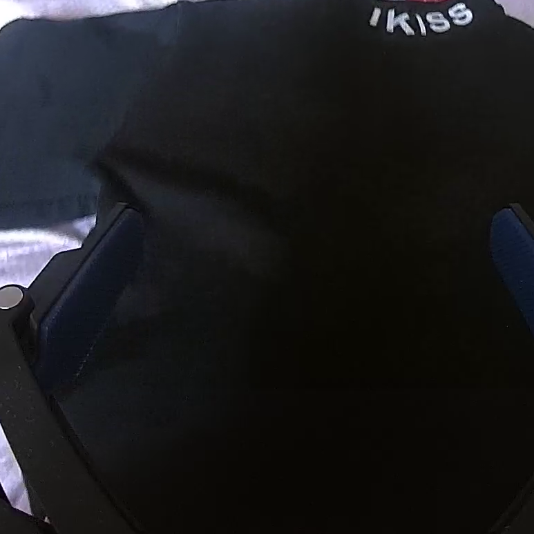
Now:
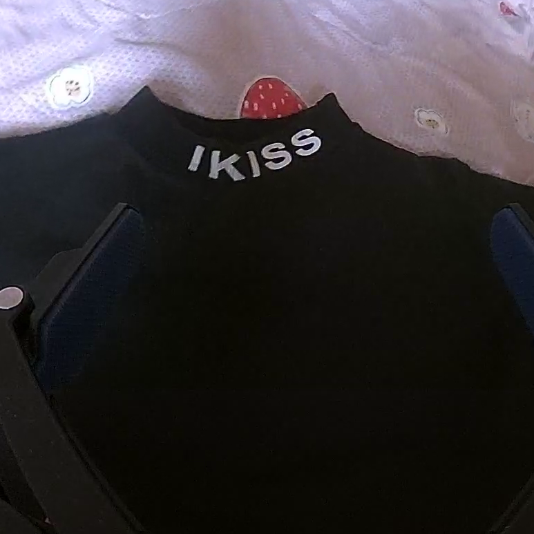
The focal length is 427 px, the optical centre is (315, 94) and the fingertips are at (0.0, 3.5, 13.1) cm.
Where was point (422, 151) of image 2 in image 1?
out of view
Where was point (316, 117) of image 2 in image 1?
out of view
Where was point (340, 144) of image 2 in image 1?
[488, 19]
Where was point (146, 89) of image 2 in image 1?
out of view
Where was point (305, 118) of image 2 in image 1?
out of view
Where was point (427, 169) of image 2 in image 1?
out of view
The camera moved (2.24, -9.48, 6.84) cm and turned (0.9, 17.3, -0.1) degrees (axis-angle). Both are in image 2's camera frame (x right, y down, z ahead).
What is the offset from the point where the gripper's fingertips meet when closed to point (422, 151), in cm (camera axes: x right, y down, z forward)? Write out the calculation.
Same point in image 1: out of view, so can't triangulate
Depth ≈ 35.4 cm
Right of the camera ≈ 9.1 cm
Down from the camera ≈ 4.9 cm
Offset = (right, down, depth) - fingertips = (9.1, 4.9, 35.4) - (0.0, 3.5, 13.1) = (9.1, 1.4, 22.3) cm
Between the fingers? no
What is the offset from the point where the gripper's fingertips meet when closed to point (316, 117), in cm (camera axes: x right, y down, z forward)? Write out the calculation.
Same point in image 1: out of view, so can't triangulate
Depth ≈ 30.2 cm
Right of the camera = (x - centre x) · depth / focal length = (316 - 315) · 30.2 / 427 = 0.1 cm
Down from the camera = (y - centre y) · depth / focal length = (117 - 94) · 30.2 / 427 = 1.6 cm
Offset = (right, down, depth) - fingertips = (0.1, 1.6, 30.2) - (0.0, 3.5, 13.1) = (0.1, -1.9, 17.1) cm
Between the fingers? no
